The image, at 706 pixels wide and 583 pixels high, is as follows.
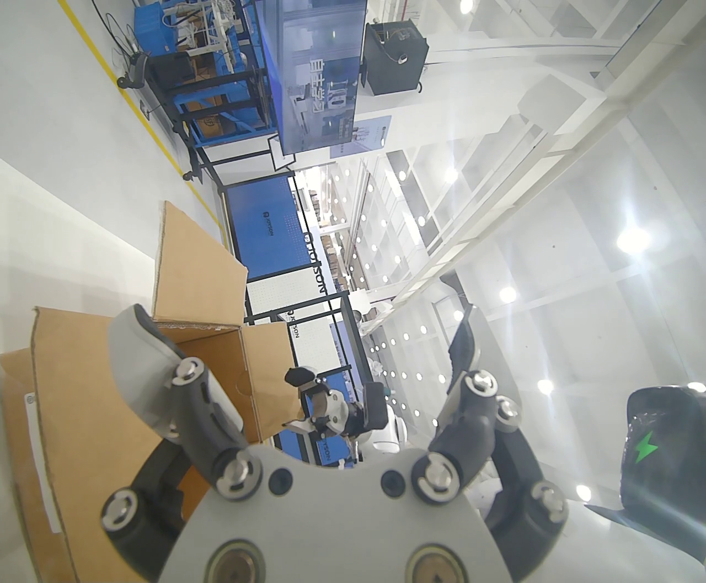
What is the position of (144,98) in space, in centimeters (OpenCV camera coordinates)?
(-149.8, -153.6, 192.1)

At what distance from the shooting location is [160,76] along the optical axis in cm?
191.3

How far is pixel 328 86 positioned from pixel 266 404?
273.6 centimetres

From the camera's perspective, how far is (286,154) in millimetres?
2813

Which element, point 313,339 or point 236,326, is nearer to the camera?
point 236,326

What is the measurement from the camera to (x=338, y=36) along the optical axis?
1.96m

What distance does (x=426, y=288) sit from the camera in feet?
21.71

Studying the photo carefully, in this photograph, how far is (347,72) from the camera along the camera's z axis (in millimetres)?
2232

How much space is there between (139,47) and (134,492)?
330.5cm

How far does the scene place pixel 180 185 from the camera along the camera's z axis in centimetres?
228.7

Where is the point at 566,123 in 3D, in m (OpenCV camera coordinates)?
(3.084, -2.314, 3.293)

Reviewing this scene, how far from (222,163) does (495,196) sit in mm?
4312

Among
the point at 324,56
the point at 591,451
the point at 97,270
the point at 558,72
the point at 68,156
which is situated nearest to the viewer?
the point at 97,270

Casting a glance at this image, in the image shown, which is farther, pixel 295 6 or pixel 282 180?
pixel 282 180

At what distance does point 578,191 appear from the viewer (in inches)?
159.78

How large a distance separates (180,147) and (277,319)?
2364 mm

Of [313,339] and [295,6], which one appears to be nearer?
[295,6]

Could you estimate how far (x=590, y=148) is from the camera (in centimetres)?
387.9

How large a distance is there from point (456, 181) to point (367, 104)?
9.200 ft

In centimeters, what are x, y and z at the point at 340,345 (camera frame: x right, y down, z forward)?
(3.9, 60.3, 321.9)

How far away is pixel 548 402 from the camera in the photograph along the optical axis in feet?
14.19

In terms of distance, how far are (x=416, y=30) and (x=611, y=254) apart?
4.20m

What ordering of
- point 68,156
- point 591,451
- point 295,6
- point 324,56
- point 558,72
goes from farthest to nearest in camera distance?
1. point 591,451
2. point 558,72
3. point 324,56
4. point 295,6
5. point 68,156
